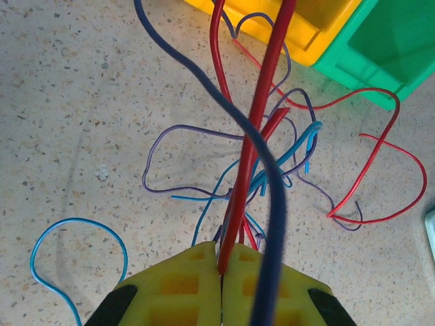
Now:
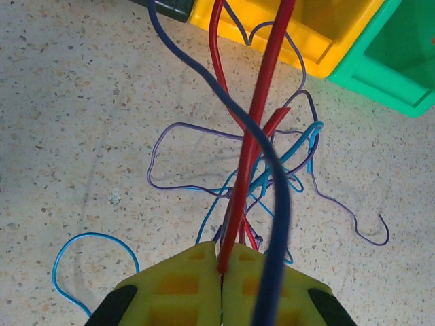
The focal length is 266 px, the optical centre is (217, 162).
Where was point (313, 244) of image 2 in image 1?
[297, 227]
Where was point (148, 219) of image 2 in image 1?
[136, 197]
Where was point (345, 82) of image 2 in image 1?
[329, 71]
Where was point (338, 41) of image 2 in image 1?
[324, 29]
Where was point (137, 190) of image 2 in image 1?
[125, 167]
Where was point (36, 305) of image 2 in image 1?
[15, 284]
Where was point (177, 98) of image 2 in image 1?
[167, 77]
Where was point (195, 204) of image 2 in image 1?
[184, 183]
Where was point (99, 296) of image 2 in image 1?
[84, 275]
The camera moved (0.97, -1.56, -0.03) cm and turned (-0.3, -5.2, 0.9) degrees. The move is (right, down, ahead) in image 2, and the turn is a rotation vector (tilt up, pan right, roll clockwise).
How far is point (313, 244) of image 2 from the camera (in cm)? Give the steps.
Same point in image 1: (297, 227)
Lens distortion: small
With the camera's turn undone = (297, 227) rotated by (0.3, 5.2, -0.9) degrees = (325, 226)
Shift in y = 226 − 244 = -18 px
Pixels from centre = 226 − 162 = 64 px
Depth = (focal length × move down − pixels from centre × move ahead) / shift = (266 × (-1.56) − 64 × (-0.03)) / (-18) = (-414.96 − (-1.92)) / (-18) = -413.04 / (-18) = 22.9 cm
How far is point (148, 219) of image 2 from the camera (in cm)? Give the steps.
Same point in image 1: (136, 197)
Lens distortion: small
With the camera's turn undone = (136, 197) rotated by (0.3, 5.2, -0.9) degrees = (162, 196)
Shift in y = 196 − 219 = -23 px
Pixels from centre = 196 − 162 = 34 px
Depth = (focal length × move down − pixels from centre × move ahead) / shift = (266 × (-1.56) − 34 × (-0.03)) / (-23) = (-414.96 − (-1.02)) / (-23) = -413.94 / (-23) = 18.0 cm
